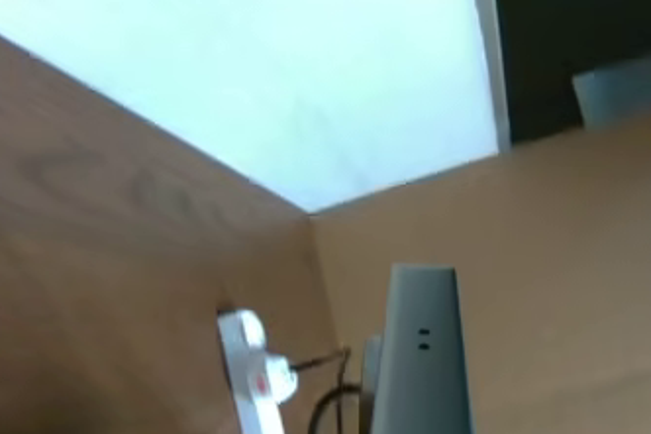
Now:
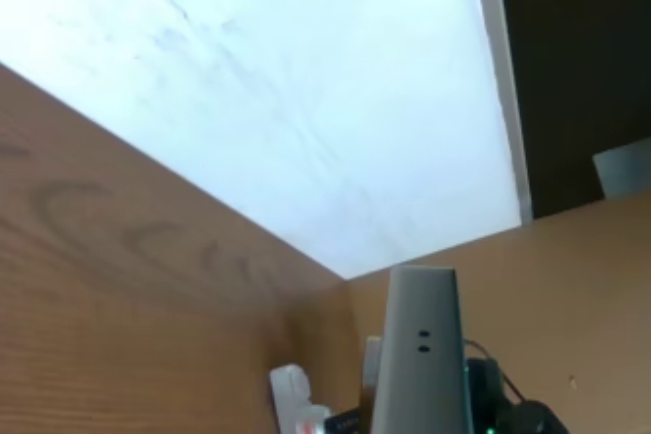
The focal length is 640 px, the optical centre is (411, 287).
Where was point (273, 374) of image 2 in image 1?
[222, 321]
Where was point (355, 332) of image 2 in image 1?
[320, 270]
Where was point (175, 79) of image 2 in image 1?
out of view
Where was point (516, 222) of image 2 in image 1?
[492, 149]
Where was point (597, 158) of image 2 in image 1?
[576, 80]
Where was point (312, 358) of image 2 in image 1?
[268, 302]
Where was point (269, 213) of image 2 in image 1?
[214, 139]
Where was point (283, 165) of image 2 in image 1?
[224, 83]
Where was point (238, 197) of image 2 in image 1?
[175, 121]
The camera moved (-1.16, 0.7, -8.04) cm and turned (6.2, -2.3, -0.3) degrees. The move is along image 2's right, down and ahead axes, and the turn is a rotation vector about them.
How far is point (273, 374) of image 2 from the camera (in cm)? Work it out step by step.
Same point in image 1: (222, 321)
Lens distortion: small
Without the rotation = (222, 321) rotated by (-6.2, 2.3, 0.3) degrees = (247, 389)
Parallax in x = 247 - 273 = -26 px
Pixels from centre = 247 - 411 = -164 px
Depth = (focal length * move right - pixels from centre * move ahead) / parallax = (640 * (-1.16) - (-164) * (-8.04)) / (-26) = (-742.4 - 1318.56) / (-26) = -2060.96 / (-26) = 79.3 cm
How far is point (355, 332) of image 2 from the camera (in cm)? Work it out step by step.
Same point in image 1: (320, 270)
Lens distortion: small
Without the rotation = (320, 270) rotated by (-6.2, 2.3, 0.3) degrees = (346, 339)
Parallax in x = 346 - 355 = -9 px, too small to triangulate
Depth ≈ 123.0 cm
